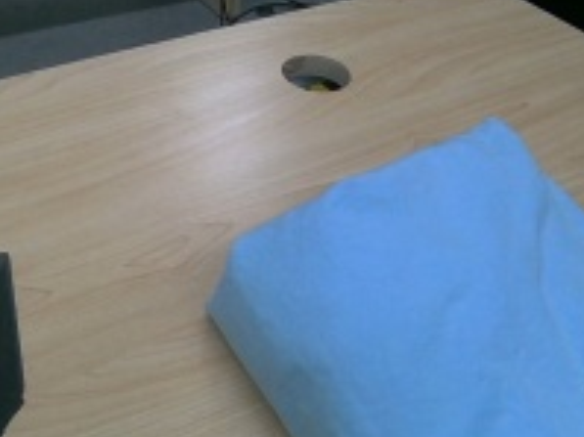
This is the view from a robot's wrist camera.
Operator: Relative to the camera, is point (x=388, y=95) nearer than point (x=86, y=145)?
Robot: No
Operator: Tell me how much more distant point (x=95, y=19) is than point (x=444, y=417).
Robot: It's 1.450 m deeper.
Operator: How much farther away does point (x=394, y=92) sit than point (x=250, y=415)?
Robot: 0.196 m behind.
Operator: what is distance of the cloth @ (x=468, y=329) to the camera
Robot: About 0.247 m from the camera.
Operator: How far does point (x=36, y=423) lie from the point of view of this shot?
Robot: It's roughly 0.241 m from the lens.
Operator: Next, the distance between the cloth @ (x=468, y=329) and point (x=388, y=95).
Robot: Best guess: 0.241 m.
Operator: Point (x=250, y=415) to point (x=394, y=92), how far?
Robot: It's about 0.273 m.
